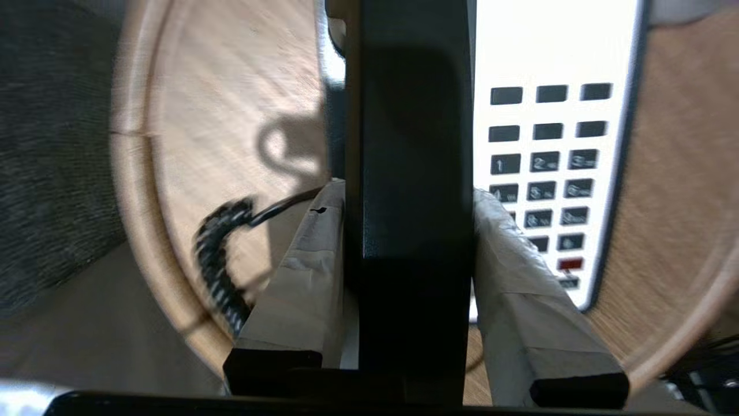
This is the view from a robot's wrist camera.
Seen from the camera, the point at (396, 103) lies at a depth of 0.11m.
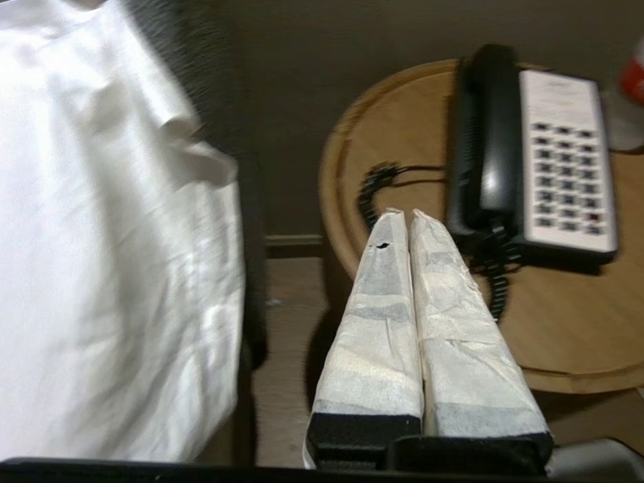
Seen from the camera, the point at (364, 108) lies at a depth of 0.46m.
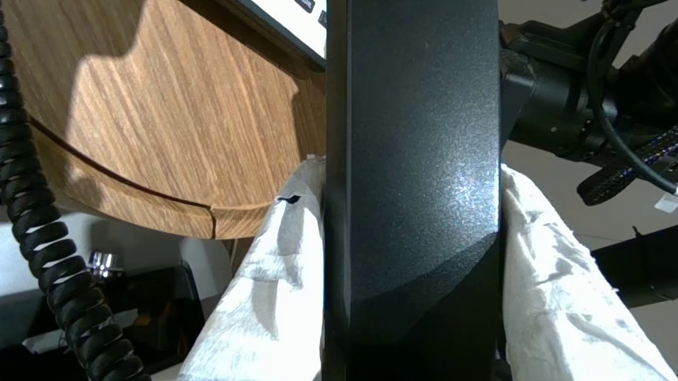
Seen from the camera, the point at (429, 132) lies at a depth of 0.09m.
